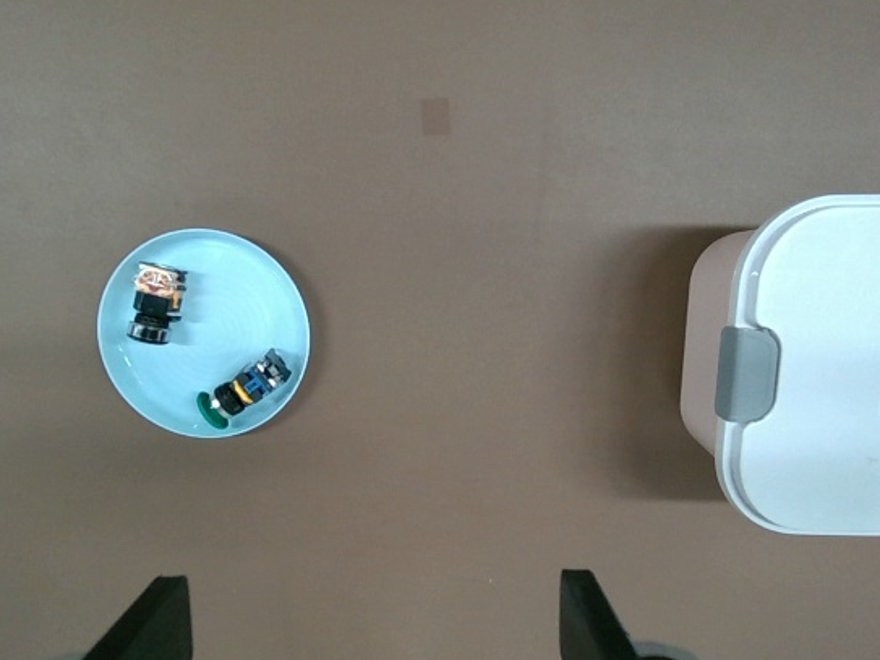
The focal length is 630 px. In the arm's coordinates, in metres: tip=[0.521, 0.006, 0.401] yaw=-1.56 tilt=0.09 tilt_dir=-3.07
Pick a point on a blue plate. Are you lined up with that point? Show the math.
Blue plate: at (227, 302)
Where the gripper would land: (404, 336)
Offset right in the picture ~ -0.157 m
Offset up in the picture ~ 0.035 m
Picture right, in the arm's axes = (cos(yaw), sin(yaw)) = (cos(-1.56), sin(-1.56)) = (0.011, -1.000)
Picture up, in the arm's axes = (-sin(yaw), cos(yaw)) = (1.000, 0.011)
Move = offset right * picture right + offset up * picture up = -0.157 * (0.011, -1.000) + 0.035 * (1.000, 0.011) = (0.033, 0.157) m
Goal = tip + move = (0.521, 0.006) + (0.033, 0.157) = (0.554, 0.163) m
Distance to move = sqrt(0.033**2 + 0.157**2) = 0.160 m
Lined up (within 0.02 m)? 0.160 >= 0.02, so no
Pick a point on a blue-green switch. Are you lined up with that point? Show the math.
Blue-green switch: at (243, 391)
Where the gripper would land: (404, 336)
Offset right in the picture ~ -0.136 m
Offset up in the picture ~ -0.039 m
Picture right, in the arm's axes = (cos(yaw), sin(yaw)) = (cos(-1.56), sin(-1.56)) = (0.011, -1.000)
Picture up, in the arm's axes = (-sin(yaw), cos(yaw)) = (1.000, 0.011)
Move = offset right * picture right + offset up * picture up = -0.136 * (0.011, -1.000) + (-0.039) * (1.000, 0.011) = (-0.040, 0.136) m
Goal = tip + move = (0.521, 0.006) + (-0.040, 0.136) = (0.481, 0.142) m
Distance to move = sqrt((-0.040)**2 + 0.136**2) = 0.142 m
Lined up (within 0.02 m)? 0.142 >= 0.02, so no
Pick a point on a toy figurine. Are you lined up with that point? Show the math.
Toy figurine: at (159, 300)
Where the gripper would land: (404, 336)
Offset right in the picture ~ -0.206 m
Offset up in the picture ~ 0.039 m
Picture right, in the arm's axes = (cos(yaw), sin(yaw)) = (cos(-1.56), sin(-1.56)) = (0.011, -1.000)
Picture up, in the arm's axes = (-sin(yaw), cos(yaw)) = (1.000, 0.011)
Move = offset right * picture right + offset up * picture up = -0.206 * (0.011, -1.000) + 0.039 * (1.000, 0.011) = (0.037, 0.206) m
Goal = tip + move = (0.521, 0.006) + (0.037, 0.206) = (0.558, 0.212) m
Distance to move = sqrt(0.037**2 + 0.206**2) = 0.209 m
Lined up (within 0.02 m)? 0.209 >= 0.02, so no
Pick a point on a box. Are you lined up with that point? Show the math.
Box: at (835, 367)
Where the gripper would land: (404, 336)
Offset right in the picture ~ 0.294 m
Offset up in the picture ~ -0.003 m
Picture right, in the arm's axes = (cos(yaw), sin(yaw)) = (cos(-1.56), sin(-1.56)) = (0.011, -1.000)
Picture up, in the arm's axes = (-sin(yaw), cos(yaw)) = (1.000, 0.011)
Move = offset right * picture right + offset up * picture up = 0.294 * (0.011, -1.000) + (-0.003) * (1.000, 0.011) = (0.000, -0.294) m
Goal = tip + move = (0.521, 0.006) + (0.000, -0.294) = (0.521, -0.288) m
Distance to move = sqrt(0.000**2 + (-0.294)**2) = 0.294 m
Lined up (within 0.02 m)? 0.294 >= 0.02, so no
